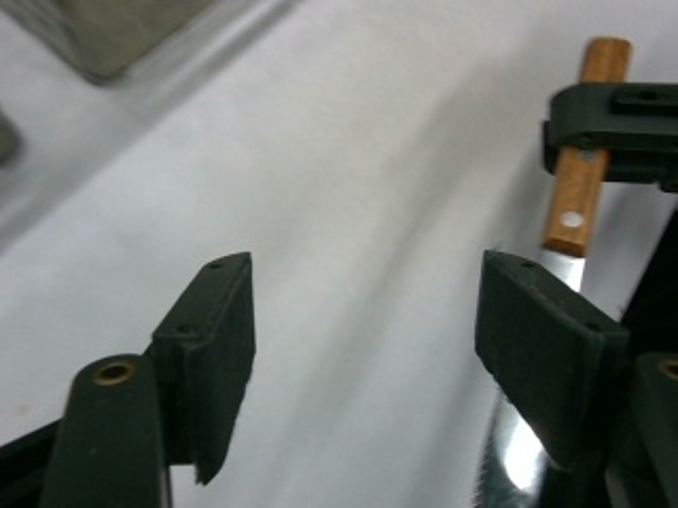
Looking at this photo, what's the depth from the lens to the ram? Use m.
I can't see the ram here.
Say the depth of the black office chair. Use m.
I don't see any black office chair in this image.
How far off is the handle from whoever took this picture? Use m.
~0.157 m
